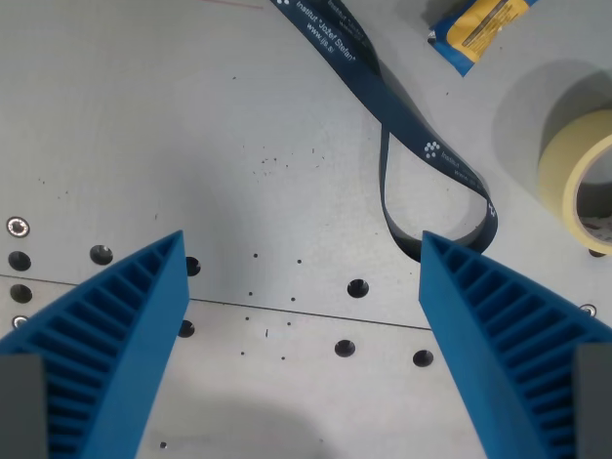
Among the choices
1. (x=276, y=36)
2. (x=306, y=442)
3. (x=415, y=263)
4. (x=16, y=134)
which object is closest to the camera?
(x=276, y=36)

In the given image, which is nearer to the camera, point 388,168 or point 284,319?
point 388,168

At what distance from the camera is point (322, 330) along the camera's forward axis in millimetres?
507

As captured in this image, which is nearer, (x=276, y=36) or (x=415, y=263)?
(x=276, y=36)

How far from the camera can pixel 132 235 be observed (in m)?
0.470

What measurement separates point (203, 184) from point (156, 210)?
0.044 meters

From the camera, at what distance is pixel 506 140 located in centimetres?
44.2

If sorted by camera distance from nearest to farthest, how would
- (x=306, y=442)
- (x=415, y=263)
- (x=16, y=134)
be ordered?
1. (x=16, y=134)
2. (x=415, y=263)
3. (x=306, y=442)

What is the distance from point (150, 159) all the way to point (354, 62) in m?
0.166

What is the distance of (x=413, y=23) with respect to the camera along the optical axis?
0.408 m

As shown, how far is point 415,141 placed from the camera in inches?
16.75

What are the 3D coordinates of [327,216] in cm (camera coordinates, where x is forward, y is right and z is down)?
(46.5, 1.7, -1.0)

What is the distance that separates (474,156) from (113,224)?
28.3 cm

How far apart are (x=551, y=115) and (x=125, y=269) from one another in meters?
0.386

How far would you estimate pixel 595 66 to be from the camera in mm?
421

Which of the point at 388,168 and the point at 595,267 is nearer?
the point at 388,168

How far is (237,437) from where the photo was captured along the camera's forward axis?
55.3 centimetres

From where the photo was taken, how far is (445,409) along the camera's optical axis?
543 mm

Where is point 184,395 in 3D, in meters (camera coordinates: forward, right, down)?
(0.534, -0.109, 0.150)

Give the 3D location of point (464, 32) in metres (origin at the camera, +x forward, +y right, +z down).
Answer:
(0.382, 0.101, -0.126)

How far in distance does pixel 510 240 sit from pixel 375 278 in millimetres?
112

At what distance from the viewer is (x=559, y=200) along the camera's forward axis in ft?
1.357

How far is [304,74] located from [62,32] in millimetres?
166
